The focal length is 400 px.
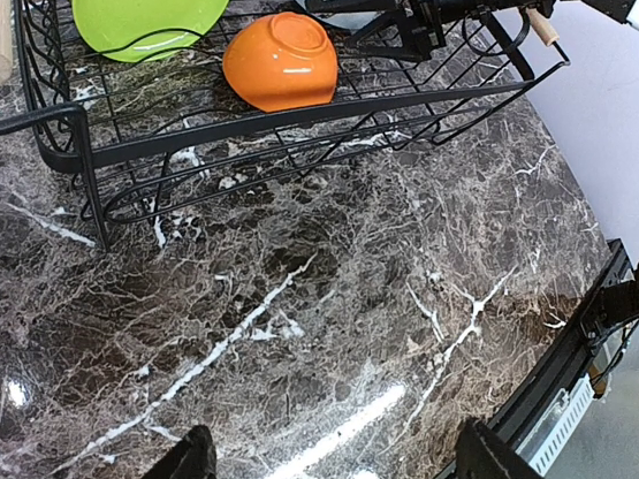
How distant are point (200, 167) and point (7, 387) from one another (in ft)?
0.719

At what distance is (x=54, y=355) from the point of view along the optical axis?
23.0cm

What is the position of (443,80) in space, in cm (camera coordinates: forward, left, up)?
(53.0, -18.2, 23.5)

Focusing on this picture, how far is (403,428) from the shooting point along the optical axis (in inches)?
12.68

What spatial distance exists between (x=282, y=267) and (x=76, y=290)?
0.167 m

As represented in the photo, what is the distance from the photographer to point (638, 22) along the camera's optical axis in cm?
21.0

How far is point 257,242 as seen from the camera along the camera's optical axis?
1.073ft

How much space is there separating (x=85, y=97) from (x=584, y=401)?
701 mm

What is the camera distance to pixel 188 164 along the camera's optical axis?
0.323 metres

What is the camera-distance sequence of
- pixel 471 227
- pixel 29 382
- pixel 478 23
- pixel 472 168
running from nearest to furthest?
pixel 29 382
pixel 471 227
pixel 472 168
pixel 478 23

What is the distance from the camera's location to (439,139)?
0.473m

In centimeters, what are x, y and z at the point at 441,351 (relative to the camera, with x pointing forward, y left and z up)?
(36.7, -12.0, -11.1)

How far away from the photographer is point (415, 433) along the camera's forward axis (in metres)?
0.325

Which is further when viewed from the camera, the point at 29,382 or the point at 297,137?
the point at 297,137

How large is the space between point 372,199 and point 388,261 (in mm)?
65

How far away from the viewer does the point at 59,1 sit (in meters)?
0.310

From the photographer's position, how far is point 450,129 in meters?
0.492

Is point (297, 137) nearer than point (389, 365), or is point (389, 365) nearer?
point (389, 365)

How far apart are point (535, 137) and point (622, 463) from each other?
585 mm

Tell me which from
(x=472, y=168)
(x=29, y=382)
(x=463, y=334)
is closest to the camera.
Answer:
(x=29, y=382)

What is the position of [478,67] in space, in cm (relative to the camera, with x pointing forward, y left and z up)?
(59.5, -27.1, 29.4)

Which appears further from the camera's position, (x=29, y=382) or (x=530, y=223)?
(x=530, y=223)

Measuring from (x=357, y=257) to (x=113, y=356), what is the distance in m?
0.226
